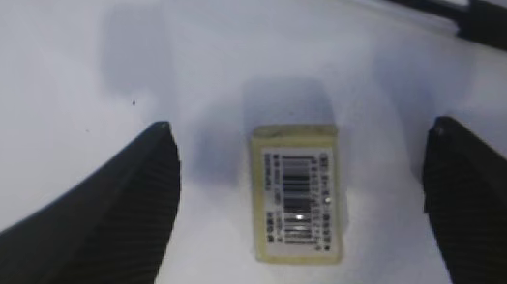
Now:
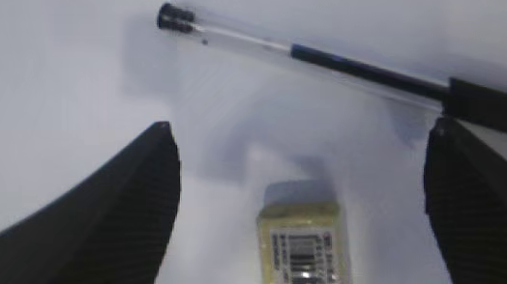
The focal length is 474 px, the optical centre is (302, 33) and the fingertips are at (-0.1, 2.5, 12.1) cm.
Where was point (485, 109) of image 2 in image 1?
[506, 31]
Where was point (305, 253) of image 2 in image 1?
[299, 173]
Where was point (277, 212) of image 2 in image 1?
[270, 132]
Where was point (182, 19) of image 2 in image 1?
out of view
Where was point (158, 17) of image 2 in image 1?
out of view
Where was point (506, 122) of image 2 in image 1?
out of view
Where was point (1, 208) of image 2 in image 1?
out of view
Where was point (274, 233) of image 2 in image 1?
[266, 152]
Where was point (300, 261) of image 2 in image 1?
[293, 181]
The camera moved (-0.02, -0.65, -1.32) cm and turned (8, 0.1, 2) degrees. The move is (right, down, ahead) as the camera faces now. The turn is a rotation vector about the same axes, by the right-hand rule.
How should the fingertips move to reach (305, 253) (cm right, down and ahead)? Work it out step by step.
Same point in image 1: (299, 173)
Lens distortion: small
With the camera's turn undone = (299, 173) rotated by (-8, -0.1, -2) degrees = (304, 249)
Disparity in y = 249 - 253 = -4 px, too small to triangulate
Estimated depth: about 12.5 cm
Right of the camera = (x - centre x) * depth / focal length = (305 - 302) * 12.5 / 474 = 0.1 cm
Down from the camera = (y - centre y) * depth / focal length = (253 - 33) * 12.5 / 474 = 5.8 cm
From the fingertips = (right, down, depth) - fingertips = (0.1, 5.8, 12.5) - (-0.1, 2.5, 12.1) = (0.2, 3.3, 0.4) cm
Between the fingers? no
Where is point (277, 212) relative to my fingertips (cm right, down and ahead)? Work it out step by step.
Same point in image 1: (270, 132)
Lens distortion: small
With the camera's turn undone = (270, 132) rotated by (-8, -0.1, -2) degrees = (273, 205)
Disparity in y = 205 - 212 = -7 px, too small to triangulate
Estimated depth: about 13.2 cm
Right of the camera = (x - centre x) * depth / focal length = (277 - 302) * 13.2 / 474 = -0.7 cm
Down from the camera = (y - centre y) * depth / focal length = (212 - 33) * 13.2 / 474 = 5.0 cm
From the fingertips = (right, down, depth) - fingertips = (-0.7, 5.0, 13.2) - (-0.1, 2.5, 12.1) = (-0.6, 2.5, 1.1) cm
Between the fingers? no
